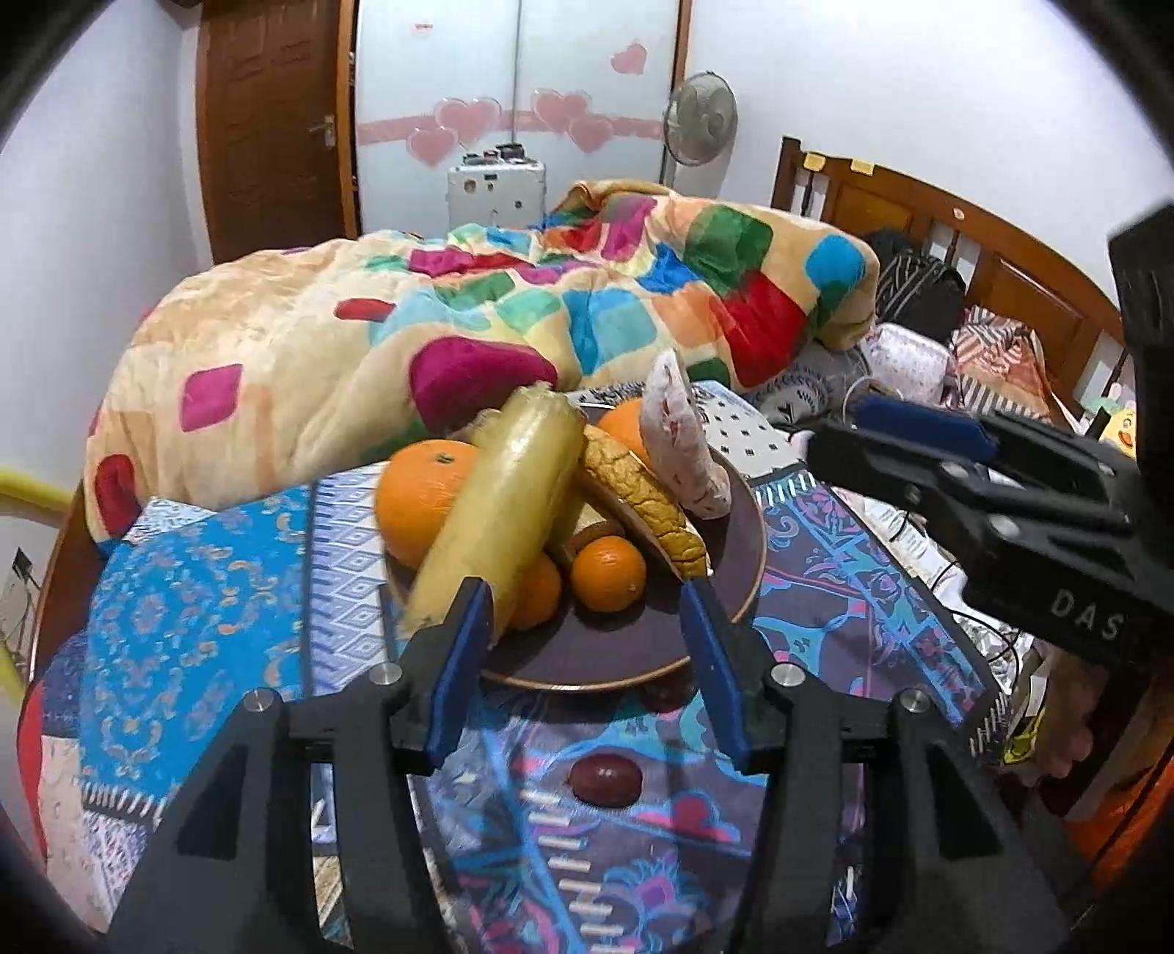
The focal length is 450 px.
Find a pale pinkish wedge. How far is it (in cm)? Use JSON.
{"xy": [679, 448], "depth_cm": 17.3}
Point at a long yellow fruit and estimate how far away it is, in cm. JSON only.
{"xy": [507, 507], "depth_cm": 15.5}
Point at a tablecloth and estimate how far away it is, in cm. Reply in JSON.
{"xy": [221, 624], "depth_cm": 17.3}
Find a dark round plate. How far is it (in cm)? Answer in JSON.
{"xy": [742, 558], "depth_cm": 20.9}
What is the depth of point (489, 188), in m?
1.360
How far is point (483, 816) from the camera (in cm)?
13.0
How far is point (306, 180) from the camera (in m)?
1.642
